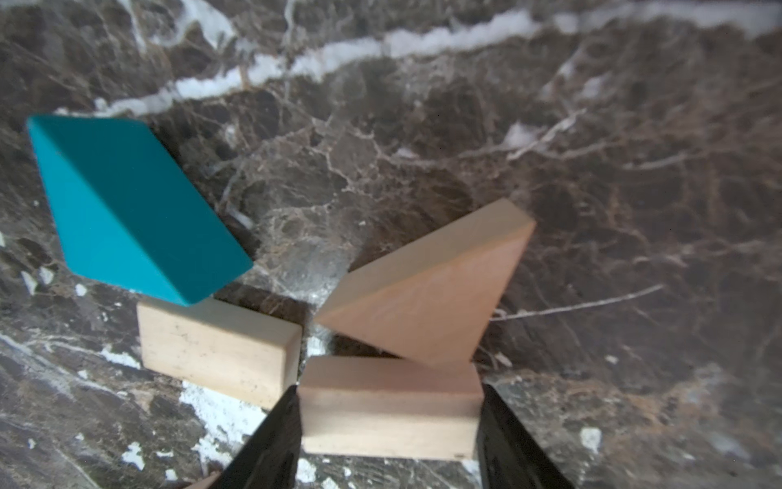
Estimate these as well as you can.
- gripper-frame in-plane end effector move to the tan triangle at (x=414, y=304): Right by 6mm, up by 47mm
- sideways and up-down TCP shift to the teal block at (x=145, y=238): Left by 67mm, up by 56mm
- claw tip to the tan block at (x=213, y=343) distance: 67mm
